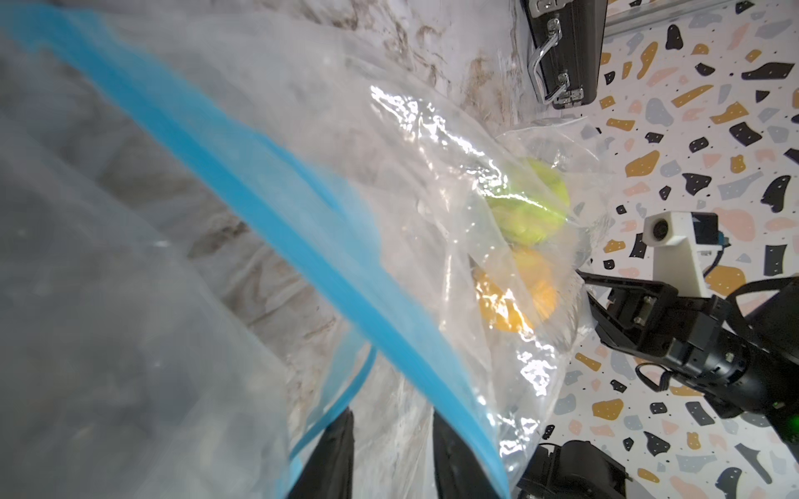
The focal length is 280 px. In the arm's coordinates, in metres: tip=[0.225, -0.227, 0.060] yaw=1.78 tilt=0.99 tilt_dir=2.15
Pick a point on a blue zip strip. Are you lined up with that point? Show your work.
Blue zip strip: pixel (70, 32)
Spot straight below the gripper: (306, 372)
Error right in the picture ≈ -0.055 m
Error up in the picture ≈ 0.101 m
Picture right, in the arm's axes = (cos(yaw), sin(yaw)) = (cos(1.78), sin(1.78)) = (-0.208, 0.978)
Picture up, in the arm's axes = (-sin(yaw), cos(yaw)) = (-0.978, -0.208)
Move = error right * picture right + error up * picture up = -0.055 * (-0.208, 0.978) + 0.101 * (-0.978, -0.208) = (-0.087, -0.075) m
Target = tip + move = (0.225, -0.227) + (-0.087, -0.075) = (0.138, -0.302) m
Distance to move = sqrt((-0.087)^2 + (-0.075)^2) = 0.115 m
Lined up (within 0.02 m)? 0.115 >= 0.02, so no
